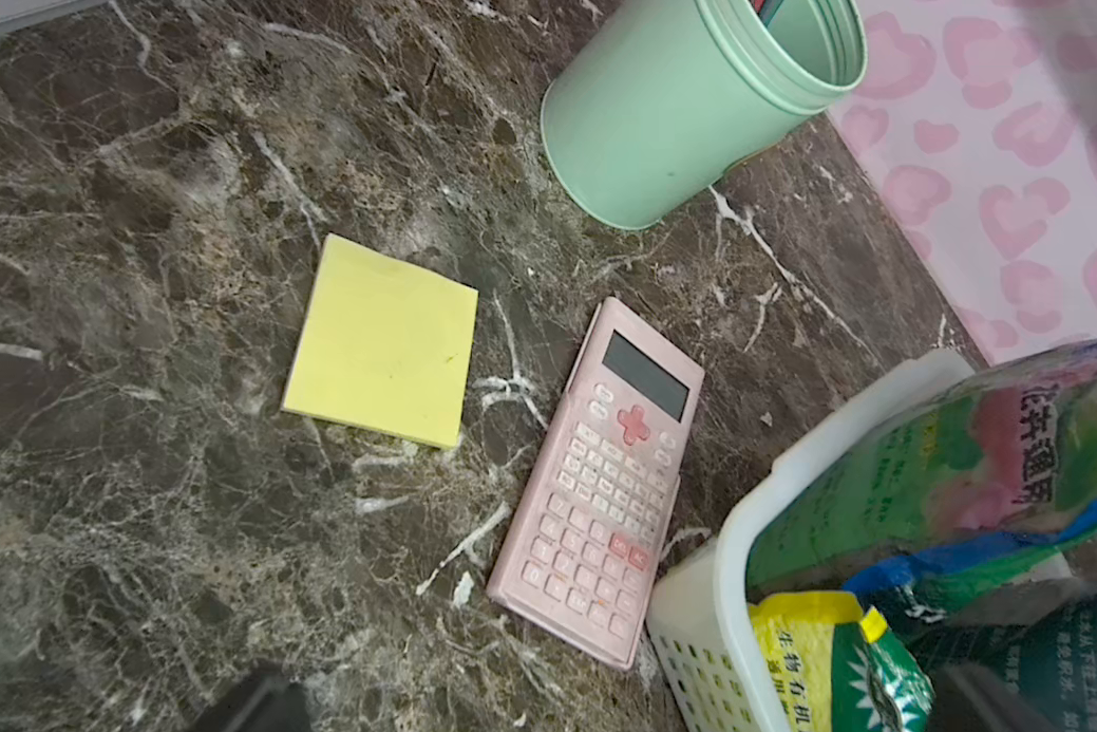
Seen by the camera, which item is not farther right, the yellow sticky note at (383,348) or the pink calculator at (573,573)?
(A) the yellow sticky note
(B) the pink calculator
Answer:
(A) the yellow sticky note
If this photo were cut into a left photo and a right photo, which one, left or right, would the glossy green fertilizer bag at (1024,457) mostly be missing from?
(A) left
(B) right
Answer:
(A) left
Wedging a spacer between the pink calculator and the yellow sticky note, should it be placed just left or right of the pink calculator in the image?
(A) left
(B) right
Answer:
(A) left
